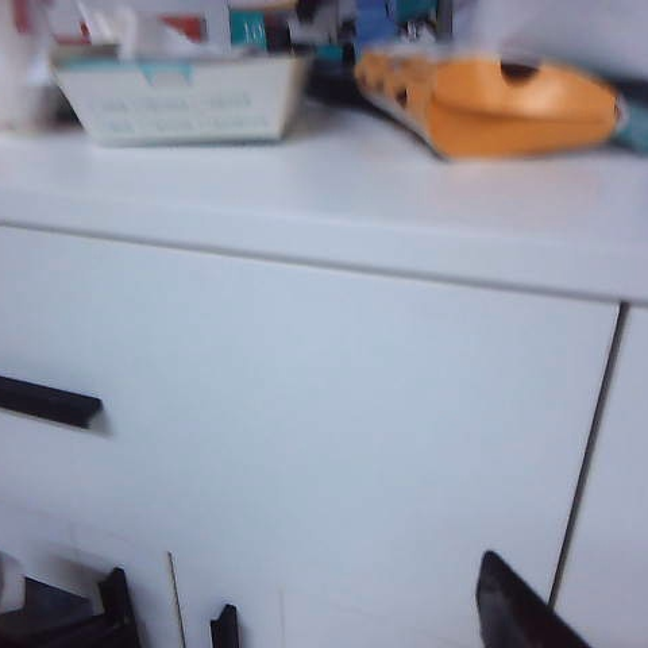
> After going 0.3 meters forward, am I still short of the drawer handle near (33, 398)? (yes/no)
no
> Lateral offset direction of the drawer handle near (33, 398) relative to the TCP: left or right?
Going by the photo, left.
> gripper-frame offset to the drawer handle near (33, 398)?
Shift 0.127 meters left, 0.115 meters down and 0.181 meters forward.
